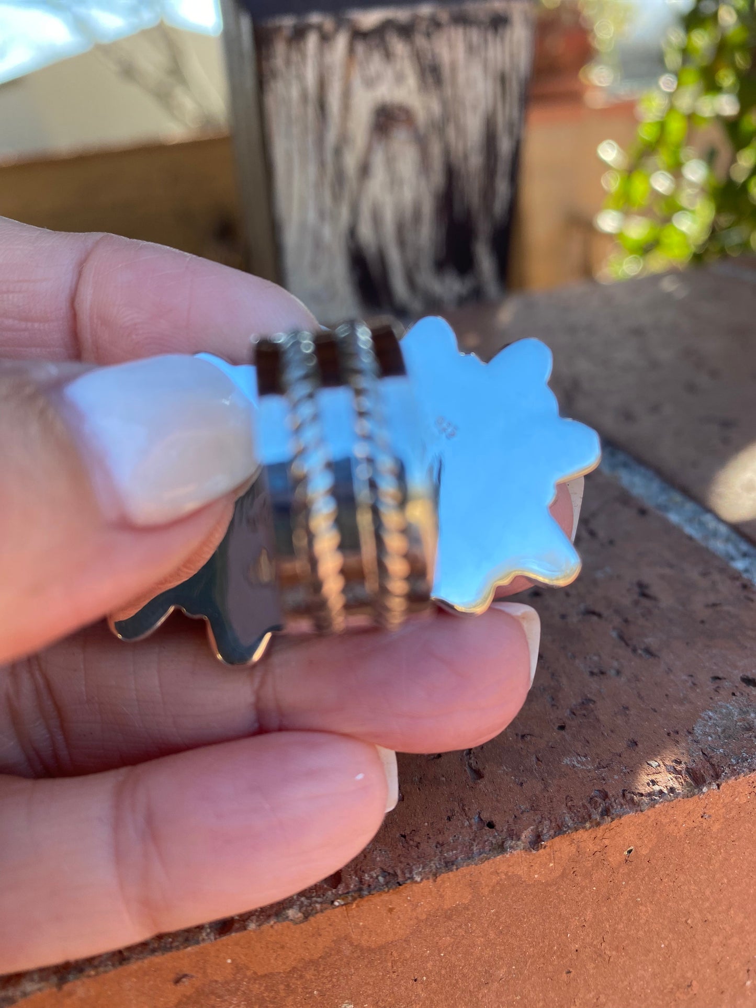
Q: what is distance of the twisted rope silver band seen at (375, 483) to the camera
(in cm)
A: 9.0 cm.
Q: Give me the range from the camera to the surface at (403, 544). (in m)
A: 0.091 m.
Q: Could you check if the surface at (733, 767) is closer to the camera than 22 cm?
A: Yes.
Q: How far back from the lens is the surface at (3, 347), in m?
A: 0.125 m.
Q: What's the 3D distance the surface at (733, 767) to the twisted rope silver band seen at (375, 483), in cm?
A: 4.2 cm.
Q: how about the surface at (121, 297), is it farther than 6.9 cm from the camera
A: Yes.
